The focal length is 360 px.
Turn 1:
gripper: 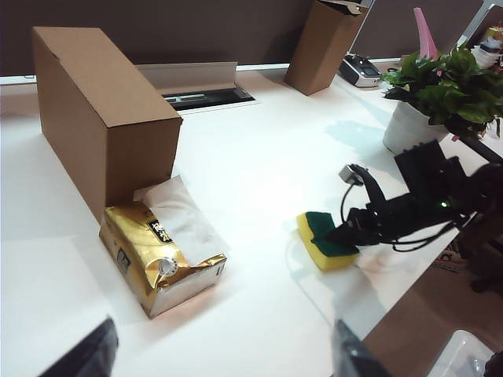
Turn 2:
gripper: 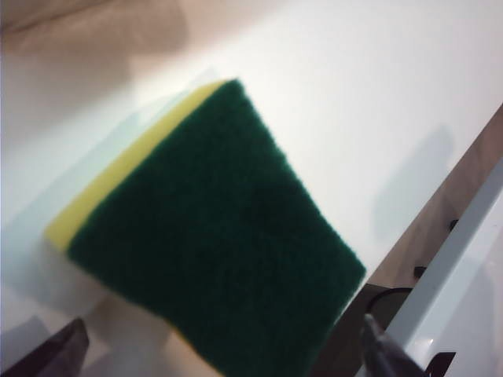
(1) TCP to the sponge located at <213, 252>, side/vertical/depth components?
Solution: Left: 0.5 centimetres, up: 0.9 centimetres, forward: 2.2 centimetres.
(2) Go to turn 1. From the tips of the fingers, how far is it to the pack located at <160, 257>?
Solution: 33.1 centimetres.
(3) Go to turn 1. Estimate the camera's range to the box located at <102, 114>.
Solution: 38.4 centimetres.
